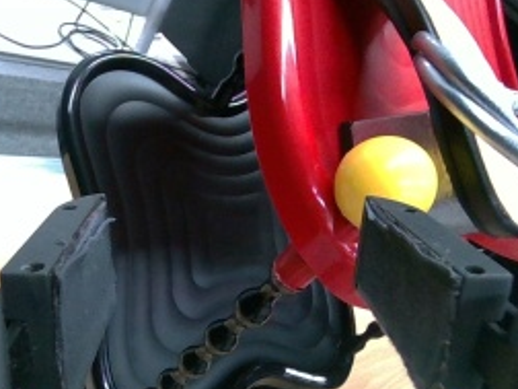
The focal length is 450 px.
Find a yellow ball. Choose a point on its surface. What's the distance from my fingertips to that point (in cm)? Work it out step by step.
Where the fingertips would meet: pixel (227, 215), depth ≈ 10.8 cm
Yellow ball: pixel (387, 169), depth ≈ 13.7 cm
Ahead = object depth - fingertip depth = 13.7 - 10.8 = 2.9 cm
Right of the fingertips ≈ 5.0 cm
Down from the fingertips ≈ -1.5 cm
Distance = √(ahead² + right² + down²) = √(2.9² + 5.0² + (-1.5)²) = 6.0 cm
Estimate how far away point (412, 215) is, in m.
0.096
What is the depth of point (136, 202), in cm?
34.0
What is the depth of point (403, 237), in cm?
8.9
